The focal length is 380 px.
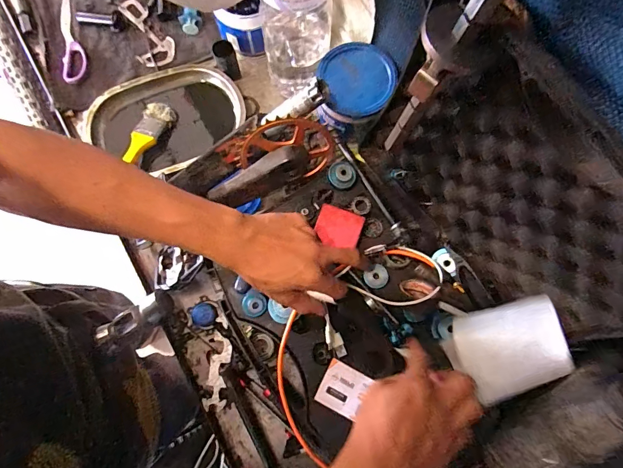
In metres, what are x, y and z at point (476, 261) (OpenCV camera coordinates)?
(0.205, 0.035, 0.479)

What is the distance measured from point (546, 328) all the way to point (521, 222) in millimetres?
107

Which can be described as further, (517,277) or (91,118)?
(91,118)

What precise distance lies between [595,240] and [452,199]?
159mm

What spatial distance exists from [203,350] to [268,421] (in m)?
0.12

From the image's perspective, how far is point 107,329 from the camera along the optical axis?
19.00 inches

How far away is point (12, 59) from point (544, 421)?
1199mm

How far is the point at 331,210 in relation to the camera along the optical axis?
50.0 centimetres

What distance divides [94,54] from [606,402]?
76.2 cm

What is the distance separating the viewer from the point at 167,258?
49.4 cm

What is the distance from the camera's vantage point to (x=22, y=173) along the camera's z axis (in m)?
0.31

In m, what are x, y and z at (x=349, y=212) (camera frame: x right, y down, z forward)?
(0.049, -0.027, 0.501)

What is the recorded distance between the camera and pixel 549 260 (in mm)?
391

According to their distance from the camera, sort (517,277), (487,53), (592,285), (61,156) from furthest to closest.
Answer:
(517,277) > (592,285) > (61,156) > (487,53)

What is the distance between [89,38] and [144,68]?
92 mm

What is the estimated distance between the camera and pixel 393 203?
20.43 inches

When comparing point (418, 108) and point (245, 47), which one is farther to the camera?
point (245, 47)

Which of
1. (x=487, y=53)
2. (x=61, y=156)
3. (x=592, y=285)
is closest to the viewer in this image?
(x=487, y=53)

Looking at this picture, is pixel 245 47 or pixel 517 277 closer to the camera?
pixel 517 277

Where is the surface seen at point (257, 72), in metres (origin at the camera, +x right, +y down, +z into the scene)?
(-0.084, -0.251, 0.596)

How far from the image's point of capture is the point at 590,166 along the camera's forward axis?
296mm

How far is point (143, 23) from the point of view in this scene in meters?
0.61

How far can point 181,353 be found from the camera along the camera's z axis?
0.50 meters
